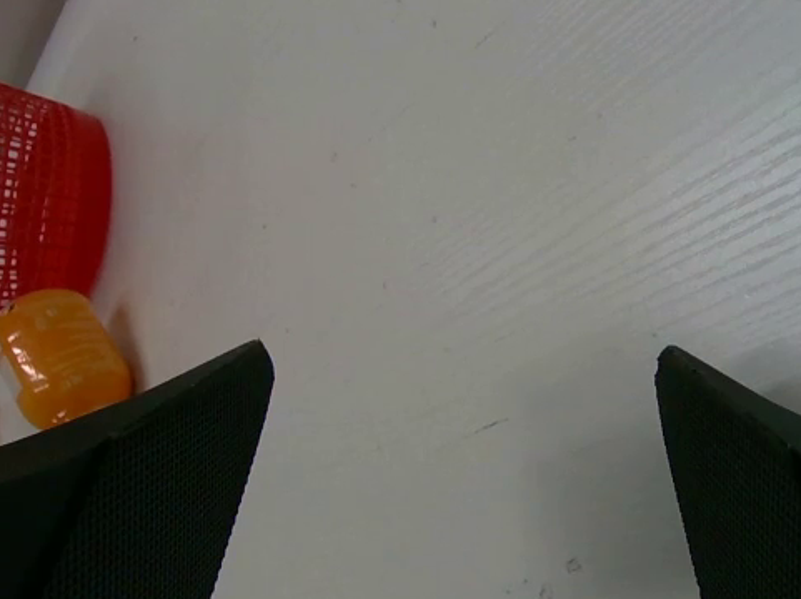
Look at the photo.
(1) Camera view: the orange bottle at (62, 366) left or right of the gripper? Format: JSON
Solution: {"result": "left"}
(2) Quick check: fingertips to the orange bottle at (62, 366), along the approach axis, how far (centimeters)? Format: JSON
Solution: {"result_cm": 12.7}
